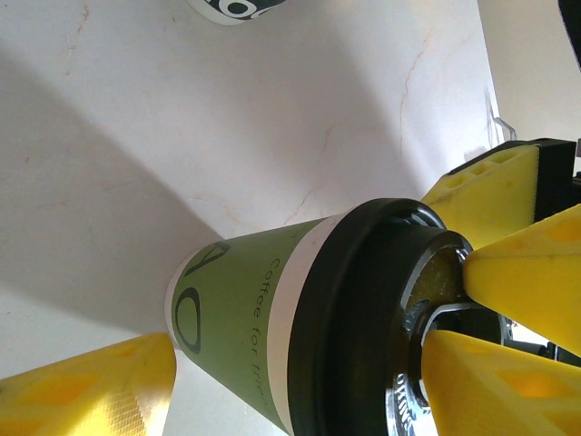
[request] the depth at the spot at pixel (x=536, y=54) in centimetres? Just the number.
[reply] 53.2
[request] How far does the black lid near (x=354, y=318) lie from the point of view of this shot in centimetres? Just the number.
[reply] 8.6
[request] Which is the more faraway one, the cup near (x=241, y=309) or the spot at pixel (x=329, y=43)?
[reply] spot at pixel (x=329, y=43)
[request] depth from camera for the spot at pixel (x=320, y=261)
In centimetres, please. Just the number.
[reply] 9.7
